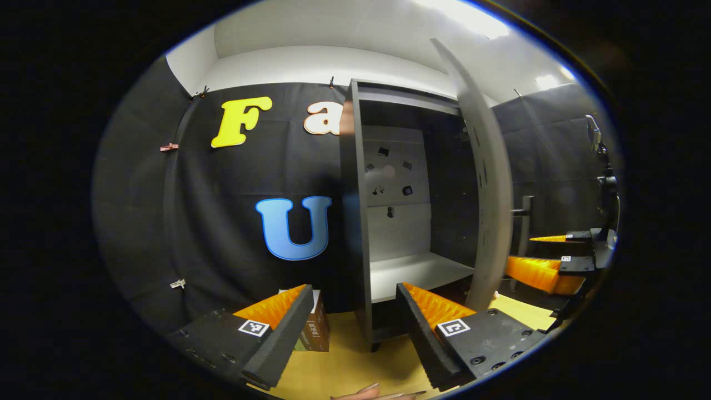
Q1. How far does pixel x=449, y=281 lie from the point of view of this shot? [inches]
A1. around 16.3 inches

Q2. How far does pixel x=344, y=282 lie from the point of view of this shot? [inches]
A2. around 32.6 inches

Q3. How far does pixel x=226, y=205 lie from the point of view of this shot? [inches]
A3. around 25.2 inches

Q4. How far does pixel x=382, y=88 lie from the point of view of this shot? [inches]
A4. around 16.3 inches

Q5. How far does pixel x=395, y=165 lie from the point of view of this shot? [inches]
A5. around 28.1 inches

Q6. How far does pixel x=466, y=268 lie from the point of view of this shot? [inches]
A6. around 18.4 inches

